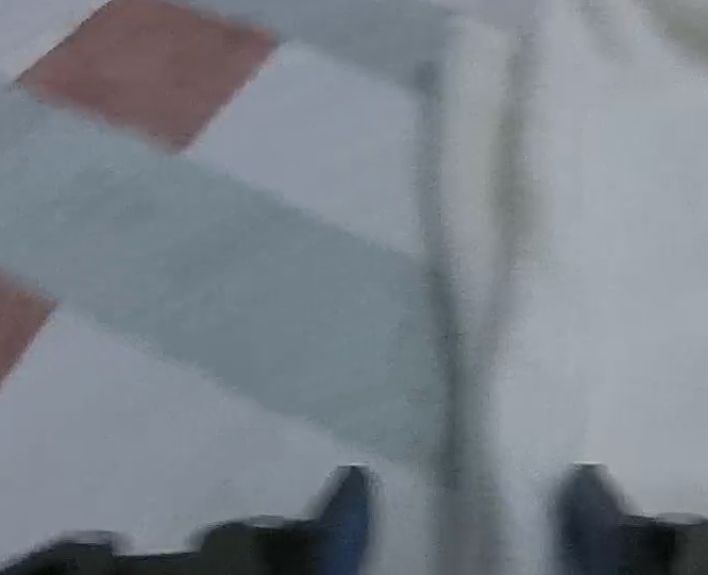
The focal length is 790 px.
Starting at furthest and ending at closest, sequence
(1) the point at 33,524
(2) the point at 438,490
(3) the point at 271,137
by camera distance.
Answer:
1. (3) the point at 271,137
2. (2) the point at 438,490
3. (1) the point at 33,524

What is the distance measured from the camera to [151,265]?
0.231 m

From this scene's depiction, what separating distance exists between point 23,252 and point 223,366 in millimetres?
71

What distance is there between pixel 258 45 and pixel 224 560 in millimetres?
243

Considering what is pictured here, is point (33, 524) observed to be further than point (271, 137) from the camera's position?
No

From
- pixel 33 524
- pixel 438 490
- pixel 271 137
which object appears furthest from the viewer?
pixel 271 137

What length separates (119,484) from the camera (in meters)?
0.191

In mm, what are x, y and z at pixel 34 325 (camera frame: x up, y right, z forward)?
(-10, -90, 211)

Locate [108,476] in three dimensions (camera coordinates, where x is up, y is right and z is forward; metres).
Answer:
(-0.047, -0.063, 0.192)

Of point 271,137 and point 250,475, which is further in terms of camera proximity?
point 271,137

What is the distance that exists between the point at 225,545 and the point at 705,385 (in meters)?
0.129

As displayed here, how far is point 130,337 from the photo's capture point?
0.216 m

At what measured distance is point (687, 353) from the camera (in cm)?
18.1

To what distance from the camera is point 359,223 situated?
256 millimetres

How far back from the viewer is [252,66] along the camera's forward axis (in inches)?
11.44

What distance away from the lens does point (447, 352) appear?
0.764 feet

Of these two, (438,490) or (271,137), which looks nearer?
(438,490)

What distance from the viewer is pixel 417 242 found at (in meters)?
0.255

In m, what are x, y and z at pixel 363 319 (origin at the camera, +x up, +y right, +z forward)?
(-0.009, 0.003, 0.234)

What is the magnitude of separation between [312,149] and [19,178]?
0.099 m

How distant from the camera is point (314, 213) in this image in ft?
0.834

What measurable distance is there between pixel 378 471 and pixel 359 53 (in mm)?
174

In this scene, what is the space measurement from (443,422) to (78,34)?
199mm
